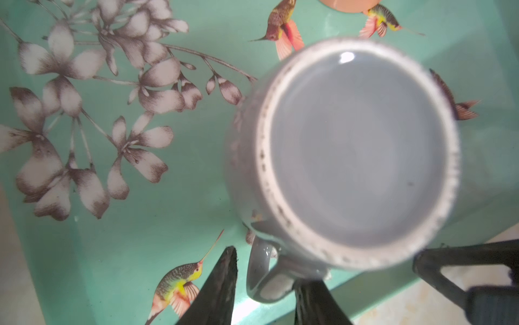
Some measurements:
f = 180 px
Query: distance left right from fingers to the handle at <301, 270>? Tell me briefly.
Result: Probably 1.4 cm right.
